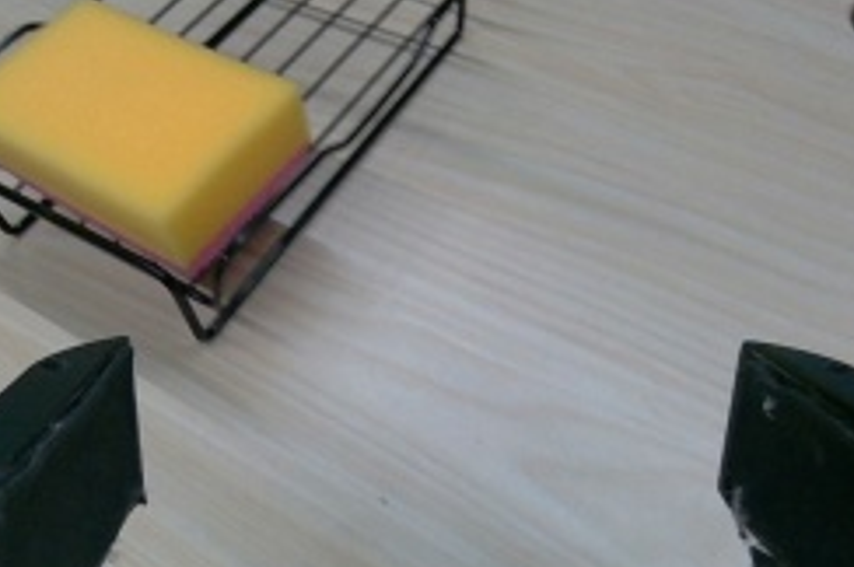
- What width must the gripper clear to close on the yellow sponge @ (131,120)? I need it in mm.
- That'd be about 71mm.
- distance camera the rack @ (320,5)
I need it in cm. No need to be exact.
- About 37cm from the camera.
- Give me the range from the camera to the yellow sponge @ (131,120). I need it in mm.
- It's 245mm away.
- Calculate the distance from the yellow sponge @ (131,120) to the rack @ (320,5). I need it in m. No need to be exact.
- roughly 0.17m
